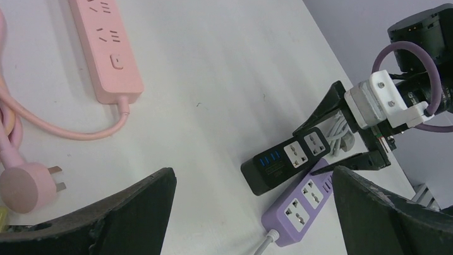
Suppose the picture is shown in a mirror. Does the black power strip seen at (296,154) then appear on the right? no
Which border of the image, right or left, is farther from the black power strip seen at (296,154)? left
